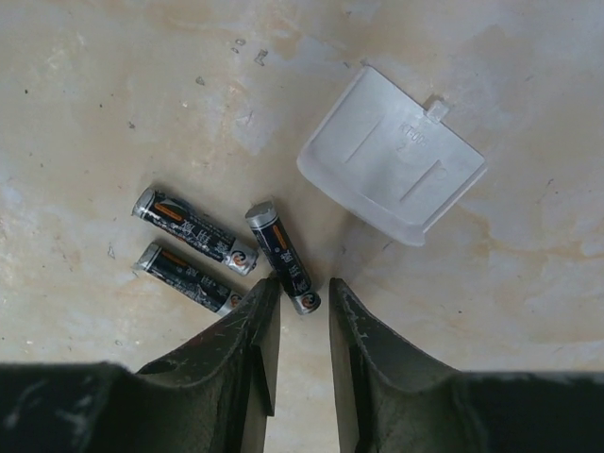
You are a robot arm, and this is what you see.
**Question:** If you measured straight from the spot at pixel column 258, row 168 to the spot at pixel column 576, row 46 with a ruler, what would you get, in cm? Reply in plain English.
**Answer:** Going straight from the spot at pixel column 258, row 168 to the spot at pixel column 576, row 46 covers 9.4 centimetres.

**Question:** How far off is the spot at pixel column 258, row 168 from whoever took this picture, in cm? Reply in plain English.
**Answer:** Measured from the camera, the spot at pixel column 258, row 168 is 12.8 centimetres away.

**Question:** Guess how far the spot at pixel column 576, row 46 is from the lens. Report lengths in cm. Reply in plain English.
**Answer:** The spot at pixel column 576, row 46 has a depth from the camera of 10.6 centimetres.

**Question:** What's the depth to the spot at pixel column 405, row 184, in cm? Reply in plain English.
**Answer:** Relative to the camera, the spot at pixel column 405, row 184 sits at a depth of 12.8 centimetres.

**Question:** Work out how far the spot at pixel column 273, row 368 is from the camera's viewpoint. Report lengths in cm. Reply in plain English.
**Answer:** The distance from the camera to the spot at pixel column 273, row 368 is 13.3 centimetres.

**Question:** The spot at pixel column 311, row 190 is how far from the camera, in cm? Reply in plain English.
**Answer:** The camera is separated from the spot at pixel column 311, row 190 by 13.1 centimetres.

